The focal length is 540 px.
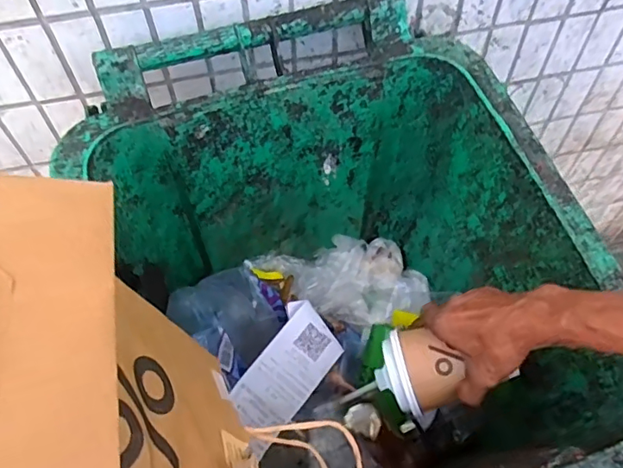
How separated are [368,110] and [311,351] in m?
0.310

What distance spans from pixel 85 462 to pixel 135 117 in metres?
0.377

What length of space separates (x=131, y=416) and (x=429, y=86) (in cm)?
45.7

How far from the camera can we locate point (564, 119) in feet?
2.822

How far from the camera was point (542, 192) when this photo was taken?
1.582 feet

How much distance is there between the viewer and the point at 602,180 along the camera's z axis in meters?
1.058

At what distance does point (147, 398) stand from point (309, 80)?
1.160 feet

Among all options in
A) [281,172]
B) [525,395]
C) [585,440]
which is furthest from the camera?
[281,172]

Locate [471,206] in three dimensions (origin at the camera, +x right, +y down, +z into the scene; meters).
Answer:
(0.183, -0.031, 0.618)

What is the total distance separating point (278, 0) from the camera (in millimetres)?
572

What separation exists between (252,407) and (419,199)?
0.350 meters

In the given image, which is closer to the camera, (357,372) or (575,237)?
(575,237)

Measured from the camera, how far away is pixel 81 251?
261mm

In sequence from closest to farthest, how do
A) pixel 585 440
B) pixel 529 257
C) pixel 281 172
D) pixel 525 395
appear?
pixel 585 440 → pixel 529 257 → pixel 525 395 → pixel 281 172

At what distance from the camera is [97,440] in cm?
21.1

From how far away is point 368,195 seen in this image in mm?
772

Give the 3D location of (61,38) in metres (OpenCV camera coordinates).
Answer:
(-0.257, -0.201, 0.555)

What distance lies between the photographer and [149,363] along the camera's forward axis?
1.084ft

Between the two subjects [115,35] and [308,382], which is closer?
[115,35]

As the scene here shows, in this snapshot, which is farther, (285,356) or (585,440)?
(285,356)

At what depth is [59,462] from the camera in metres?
0.202

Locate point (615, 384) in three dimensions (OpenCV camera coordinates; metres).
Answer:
(0.251, 0.124, 0.446)

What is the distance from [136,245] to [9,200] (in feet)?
1.184
